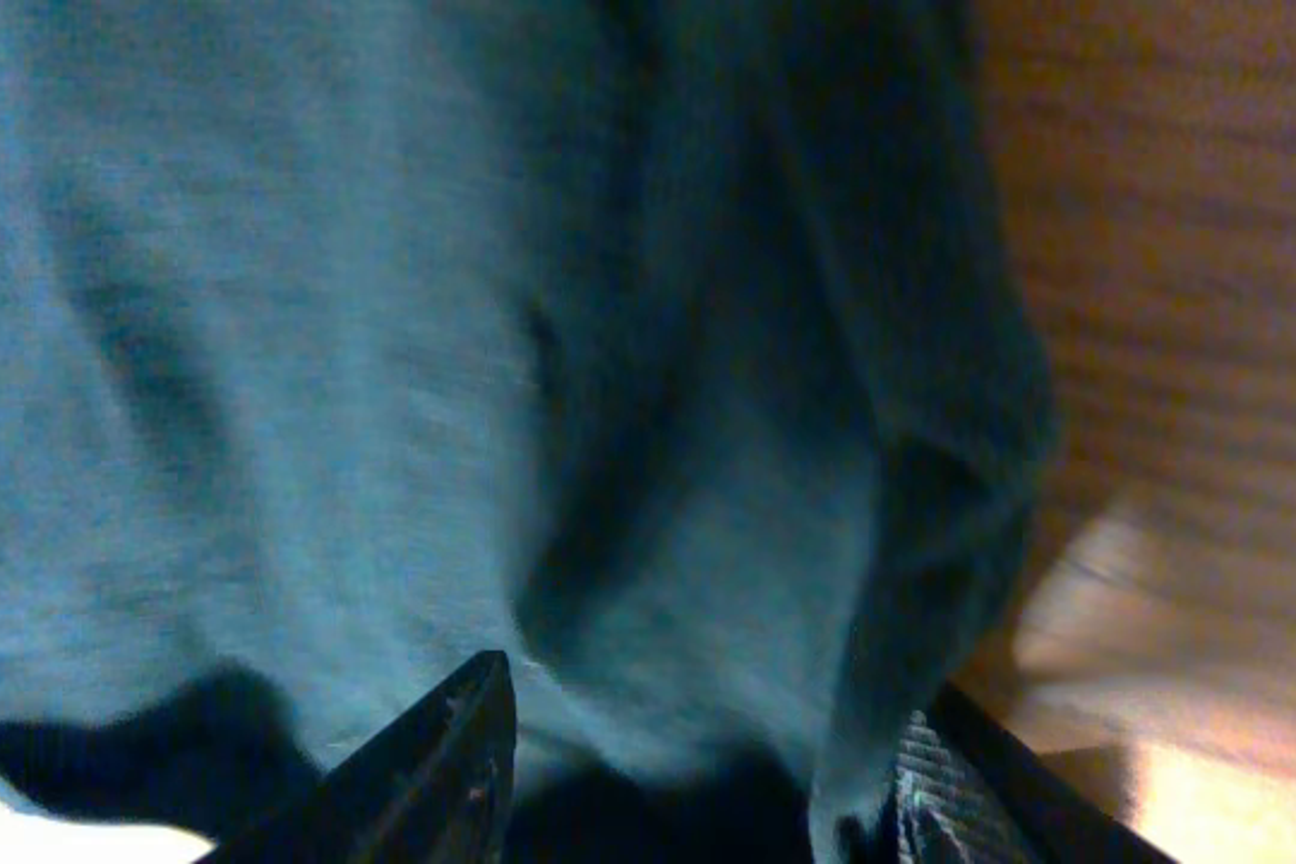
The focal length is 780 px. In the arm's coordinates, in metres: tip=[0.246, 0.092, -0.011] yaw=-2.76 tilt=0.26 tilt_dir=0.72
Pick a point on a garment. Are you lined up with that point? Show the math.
Garment: at (493, 339)
Spot straight below the gripper: (712, 696)
Gap right in the picture ≈ -0.024 m
Gap up in the picture ≈ 0.045 m
Picture right, in the arm's axes = (cos(yaw), sin(yaw)) = (cos(-2.76), sin(-2.76)) = (-0.928, -0.372)
Picture up, in the arm's axes = (-sin(yaw), cos(yaw)) = (0.372, -0.928)
Move = gap right × picture right + gap up × picture up = -0.024 × (-0.928, -0.372) + 0.045 × (0.372, -0.928) = (0.039, -0.033) m
Target = tip + move = (0.246, 0.092) + (0.039, -0.033) = (0.285, 0.059) m
Distance to move = √(0.039² + (-0.033)²) = 0.051 m
Lined up (within 0.02 m)? 0.051 ≥ 0.02, so no
